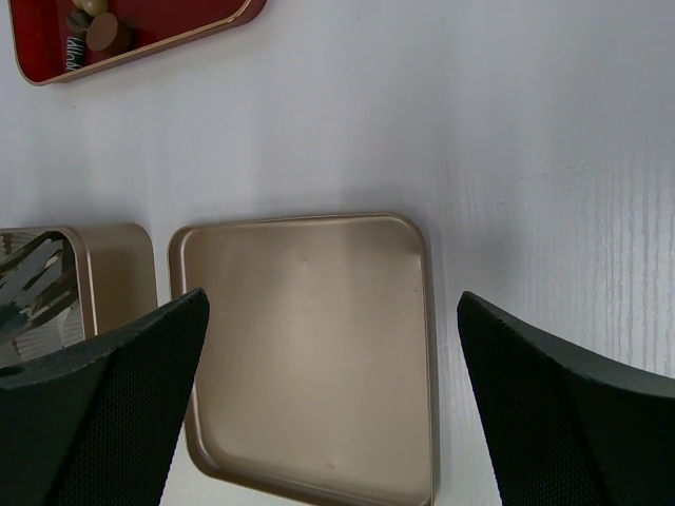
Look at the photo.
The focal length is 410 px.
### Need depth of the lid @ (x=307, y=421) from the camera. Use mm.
274

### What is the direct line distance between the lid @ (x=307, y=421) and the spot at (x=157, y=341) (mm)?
189

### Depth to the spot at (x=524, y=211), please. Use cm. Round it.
21

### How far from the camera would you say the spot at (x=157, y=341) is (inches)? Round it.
4

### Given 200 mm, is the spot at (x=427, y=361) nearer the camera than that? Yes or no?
no

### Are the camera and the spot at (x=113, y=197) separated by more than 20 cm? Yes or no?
yes

